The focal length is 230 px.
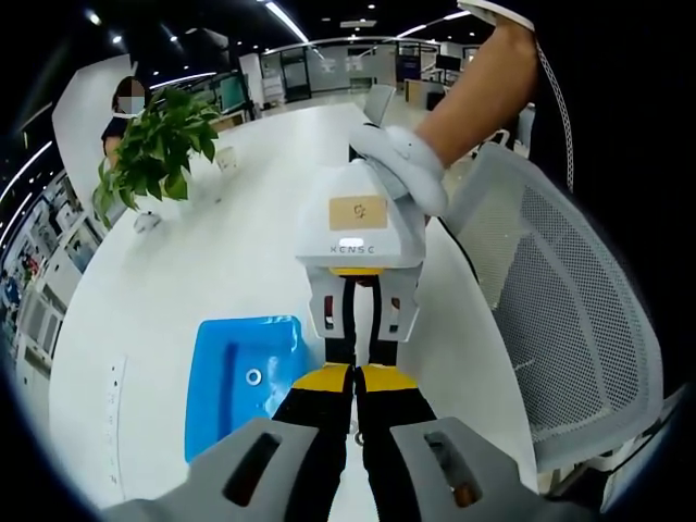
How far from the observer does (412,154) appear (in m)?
0.091

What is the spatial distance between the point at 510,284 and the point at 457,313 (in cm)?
11.0

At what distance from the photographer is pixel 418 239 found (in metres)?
0.115

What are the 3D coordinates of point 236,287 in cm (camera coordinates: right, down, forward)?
(-17.4, 3.8, 31.0)

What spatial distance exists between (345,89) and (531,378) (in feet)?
22.323

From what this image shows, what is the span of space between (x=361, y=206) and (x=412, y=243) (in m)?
0.030

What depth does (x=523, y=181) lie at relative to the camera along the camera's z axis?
24.5 centimetres

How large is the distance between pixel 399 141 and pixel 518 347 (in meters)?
0.312

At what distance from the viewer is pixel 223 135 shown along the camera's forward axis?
115.4 cm

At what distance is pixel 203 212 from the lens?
475 mm

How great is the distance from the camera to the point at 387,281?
163mm

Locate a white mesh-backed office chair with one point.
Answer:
(566,315)

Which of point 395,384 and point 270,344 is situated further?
point 270,344

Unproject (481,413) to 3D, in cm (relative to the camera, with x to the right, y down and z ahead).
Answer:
(13.2, 15.6, 17.2)

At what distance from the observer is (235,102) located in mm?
1183

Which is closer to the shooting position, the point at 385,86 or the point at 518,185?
the point at 518,185

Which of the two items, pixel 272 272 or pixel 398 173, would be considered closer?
pixel 398 173

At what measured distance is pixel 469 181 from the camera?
0.324 meters
